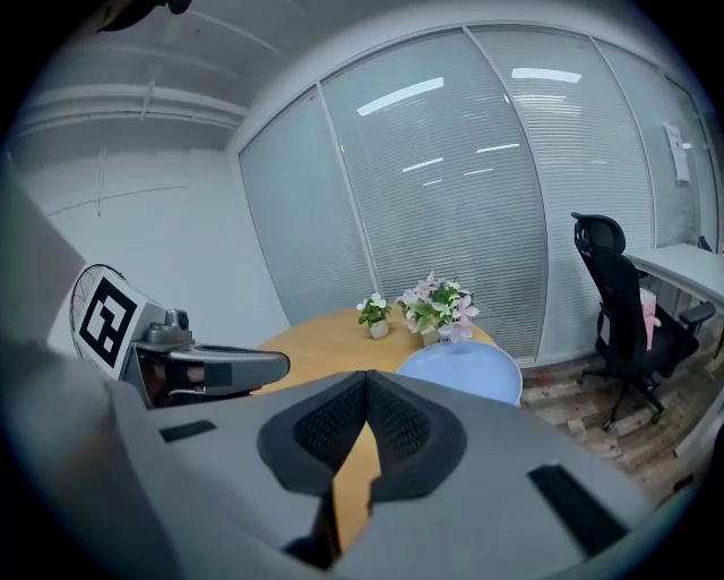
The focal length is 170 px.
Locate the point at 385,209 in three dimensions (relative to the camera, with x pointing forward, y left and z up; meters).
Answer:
(0.977, -0.119, 0.483)

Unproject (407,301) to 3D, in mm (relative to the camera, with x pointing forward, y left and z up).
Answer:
(435, -109, -34)

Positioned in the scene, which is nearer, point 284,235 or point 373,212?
point 373,212

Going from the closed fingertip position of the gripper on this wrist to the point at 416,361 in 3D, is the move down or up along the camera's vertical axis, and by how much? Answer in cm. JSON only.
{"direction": "down", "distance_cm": 12.6}

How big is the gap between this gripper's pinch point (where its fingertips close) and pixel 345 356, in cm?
46.2

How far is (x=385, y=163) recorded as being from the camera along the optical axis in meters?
0.878

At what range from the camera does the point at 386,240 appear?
1.044m

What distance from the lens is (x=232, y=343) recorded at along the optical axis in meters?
1.230

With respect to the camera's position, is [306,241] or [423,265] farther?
[306,241]

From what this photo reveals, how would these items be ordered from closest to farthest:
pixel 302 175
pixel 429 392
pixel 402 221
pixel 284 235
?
pixel 429 392
pixel 402 221
pixel 302 175
pixel 284 235

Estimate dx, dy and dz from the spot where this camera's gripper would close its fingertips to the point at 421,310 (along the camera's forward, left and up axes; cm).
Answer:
(30.1, -14.4, -0.2)

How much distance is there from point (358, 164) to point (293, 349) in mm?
1096

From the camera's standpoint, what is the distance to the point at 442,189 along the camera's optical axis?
0.813 m

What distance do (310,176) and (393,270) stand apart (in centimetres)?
90.8

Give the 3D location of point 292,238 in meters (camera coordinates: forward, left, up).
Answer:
(1.326, 0.608, 0.418)

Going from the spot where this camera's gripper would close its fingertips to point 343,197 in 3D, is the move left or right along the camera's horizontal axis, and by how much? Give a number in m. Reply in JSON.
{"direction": "left", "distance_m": 0.141}

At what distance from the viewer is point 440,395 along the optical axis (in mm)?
69

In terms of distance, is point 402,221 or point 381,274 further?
point 381,274

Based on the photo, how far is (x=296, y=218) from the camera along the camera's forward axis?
124.4 centimetres

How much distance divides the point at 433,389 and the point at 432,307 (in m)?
0.357

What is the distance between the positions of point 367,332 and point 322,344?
0.590ft

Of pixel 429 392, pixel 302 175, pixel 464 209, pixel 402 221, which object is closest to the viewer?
pixel 429 392

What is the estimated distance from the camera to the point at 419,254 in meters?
0.989

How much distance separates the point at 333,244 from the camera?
3.919 ft

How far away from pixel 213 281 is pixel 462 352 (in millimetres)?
1727

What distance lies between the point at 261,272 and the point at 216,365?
5.585 ft

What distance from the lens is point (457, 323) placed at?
345 mm
